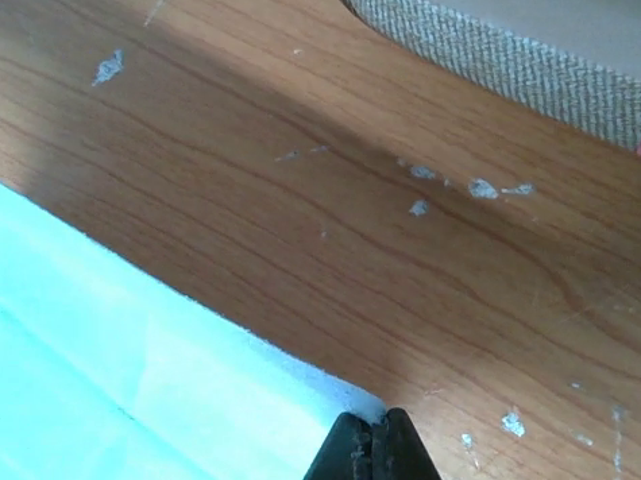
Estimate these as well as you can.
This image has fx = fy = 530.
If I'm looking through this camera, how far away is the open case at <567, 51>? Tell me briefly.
Approximately 77 millimetres.
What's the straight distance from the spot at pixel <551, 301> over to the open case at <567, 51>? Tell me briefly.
68 millimetres or so.
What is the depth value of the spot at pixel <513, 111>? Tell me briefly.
About 128 millimetres.
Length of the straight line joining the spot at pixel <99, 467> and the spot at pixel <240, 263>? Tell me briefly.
Roughly 78 millimetres.
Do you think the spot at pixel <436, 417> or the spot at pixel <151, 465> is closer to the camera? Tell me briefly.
The spot at pixel <436, 417>, I think.
